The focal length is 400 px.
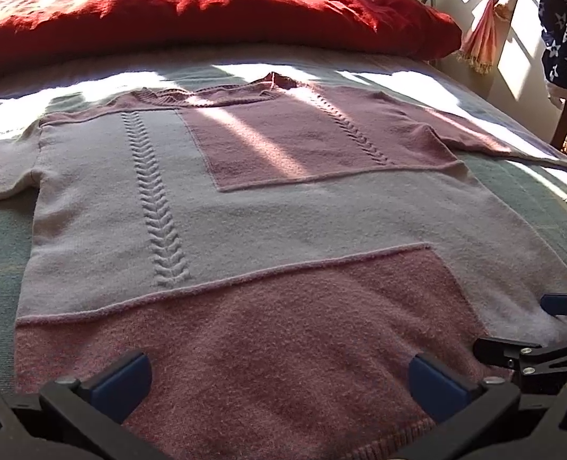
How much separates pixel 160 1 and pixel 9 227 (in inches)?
24.65

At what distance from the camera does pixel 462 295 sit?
26.7 centimetres

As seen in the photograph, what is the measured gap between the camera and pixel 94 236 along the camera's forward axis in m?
0.261

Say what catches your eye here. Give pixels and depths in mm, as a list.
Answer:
- knitted sweater (243, 223): 289 mm
- red duvet (158, 22): 680 mm

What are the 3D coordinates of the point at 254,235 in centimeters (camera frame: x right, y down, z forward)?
(-2.1, 0.4, 28.1)

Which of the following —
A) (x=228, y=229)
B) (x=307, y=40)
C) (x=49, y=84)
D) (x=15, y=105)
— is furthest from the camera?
(x=307, y=40)

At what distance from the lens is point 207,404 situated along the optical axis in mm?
182

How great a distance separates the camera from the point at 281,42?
81.0 cm

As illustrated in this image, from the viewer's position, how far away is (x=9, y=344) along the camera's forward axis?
185 mm

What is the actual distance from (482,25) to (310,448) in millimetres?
2293

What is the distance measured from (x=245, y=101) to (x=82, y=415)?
1.516 ft

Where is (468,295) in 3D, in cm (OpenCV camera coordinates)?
(13.8, 4.7, 26.9)

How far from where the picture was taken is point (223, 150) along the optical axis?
37.1cm

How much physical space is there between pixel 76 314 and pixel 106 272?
39mm

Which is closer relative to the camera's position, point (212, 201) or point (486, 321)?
point (486, 321)

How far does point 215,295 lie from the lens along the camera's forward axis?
23.4cm

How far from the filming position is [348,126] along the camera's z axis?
1.467 feet

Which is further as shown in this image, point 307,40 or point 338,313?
point 307,40
